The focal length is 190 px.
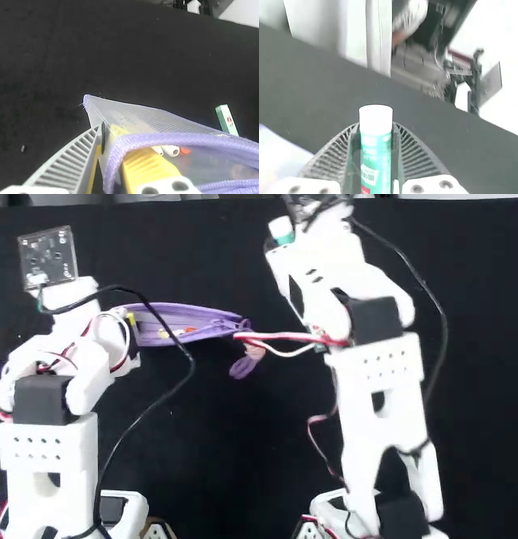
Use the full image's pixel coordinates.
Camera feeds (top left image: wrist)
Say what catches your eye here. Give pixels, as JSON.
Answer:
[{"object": "pouch", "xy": [173, 130]}]

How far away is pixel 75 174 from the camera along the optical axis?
86 millimetres

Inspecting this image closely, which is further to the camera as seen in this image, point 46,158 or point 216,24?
point 216,24

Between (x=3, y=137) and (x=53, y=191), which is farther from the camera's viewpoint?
(x=3, y=137)

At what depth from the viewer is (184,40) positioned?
39.0 centimetres

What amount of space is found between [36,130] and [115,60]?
0.564 ft

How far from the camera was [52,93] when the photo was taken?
307 millimetres

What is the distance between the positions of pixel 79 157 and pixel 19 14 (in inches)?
13.61

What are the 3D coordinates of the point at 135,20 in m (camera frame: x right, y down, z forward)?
(0.012, -0.150, 0.380)

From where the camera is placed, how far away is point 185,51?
0.38 meters

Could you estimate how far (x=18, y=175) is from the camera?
26.1 centimetres

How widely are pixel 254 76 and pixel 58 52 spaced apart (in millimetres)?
381

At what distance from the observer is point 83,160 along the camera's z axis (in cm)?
9.6

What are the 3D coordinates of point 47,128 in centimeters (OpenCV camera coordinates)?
(-12.1, 4.7, 28.8)

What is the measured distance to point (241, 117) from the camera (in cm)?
36.2

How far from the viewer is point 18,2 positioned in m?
0.35

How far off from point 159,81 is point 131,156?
0.868 feet

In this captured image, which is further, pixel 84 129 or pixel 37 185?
pixel 84 129
